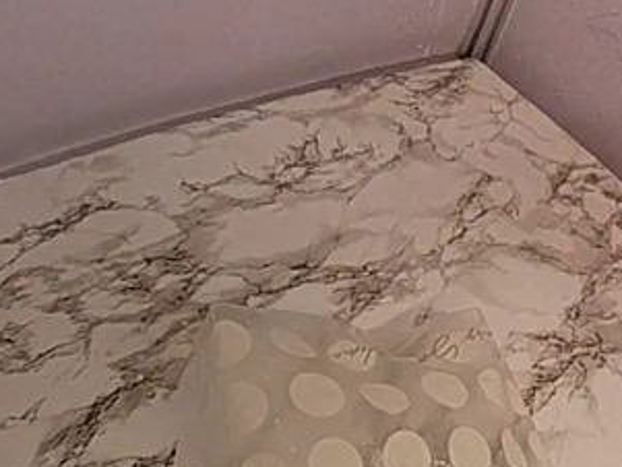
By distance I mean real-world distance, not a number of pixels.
Between the spot at pixel (292, 127) and the spot at pixel (174, 329), the distance is 26.9 cm.
Of the spot at pixel (168, 339) and the spot at pixel (426, 211), the camera is closer to the spot at pixel (168, 339).
The estimated depth of the spot at pixel (174, 329) from the camera is 47.2 cm.
Along the camera's viewing axis, the spot at pixel (484, 224) is 63.1 cm out.
The spot at pixel (228, 7) is at a depth of 61.2 cm.
The z-distance from the camera to the spot at pixel (292, 127) is 66.7 cm.
The spot at pixel (240, 201) sits 57.6 cm from the camera.
